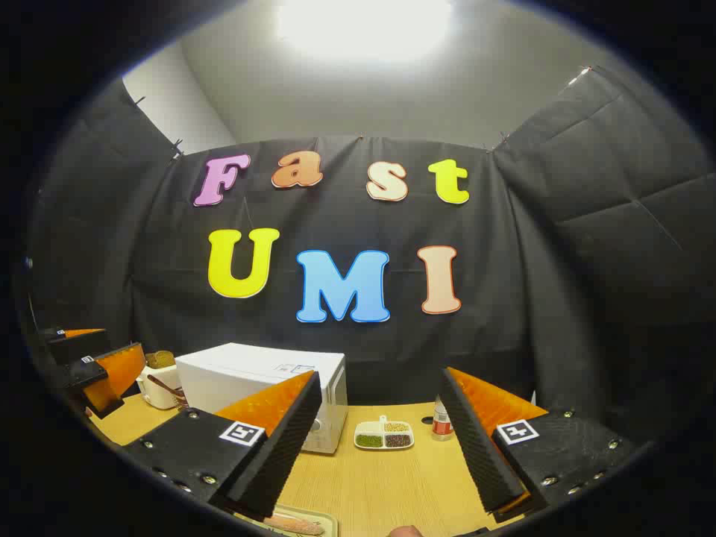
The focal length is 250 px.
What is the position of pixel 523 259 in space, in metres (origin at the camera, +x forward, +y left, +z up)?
(0.751, -0.626, 0.041)

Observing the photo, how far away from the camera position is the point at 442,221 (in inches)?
35.74

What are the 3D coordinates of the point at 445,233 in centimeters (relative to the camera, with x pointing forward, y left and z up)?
(89.8, -34.8, 16.0)

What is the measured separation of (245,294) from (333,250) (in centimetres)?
40.2

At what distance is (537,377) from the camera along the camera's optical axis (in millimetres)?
571

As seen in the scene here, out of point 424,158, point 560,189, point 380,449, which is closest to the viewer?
point 380,449

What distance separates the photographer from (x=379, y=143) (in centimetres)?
99.7

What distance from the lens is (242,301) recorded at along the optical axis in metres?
0.860

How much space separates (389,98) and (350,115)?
16.92 inches

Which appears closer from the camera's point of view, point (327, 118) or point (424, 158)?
point (424, 158)

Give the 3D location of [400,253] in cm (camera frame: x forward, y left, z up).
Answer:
(88.8, -16.2, 6.3)

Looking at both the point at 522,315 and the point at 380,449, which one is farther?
the point at 522,315

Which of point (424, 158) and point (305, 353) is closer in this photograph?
point (305, 353)

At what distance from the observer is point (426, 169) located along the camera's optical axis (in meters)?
0.959

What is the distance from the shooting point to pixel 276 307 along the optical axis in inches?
33.83

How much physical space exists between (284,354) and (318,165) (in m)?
0.864

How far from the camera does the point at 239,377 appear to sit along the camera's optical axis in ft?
1.351

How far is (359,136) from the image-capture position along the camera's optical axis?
100.3 cm

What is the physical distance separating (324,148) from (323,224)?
461mm

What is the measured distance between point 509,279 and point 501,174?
55.9 cm

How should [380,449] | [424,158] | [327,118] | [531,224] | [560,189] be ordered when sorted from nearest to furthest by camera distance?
[380,449], [560,189], [531,224], [424,158], [327,118]

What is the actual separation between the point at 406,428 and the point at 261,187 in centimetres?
115.9

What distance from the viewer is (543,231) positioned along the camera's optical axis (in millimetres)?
665
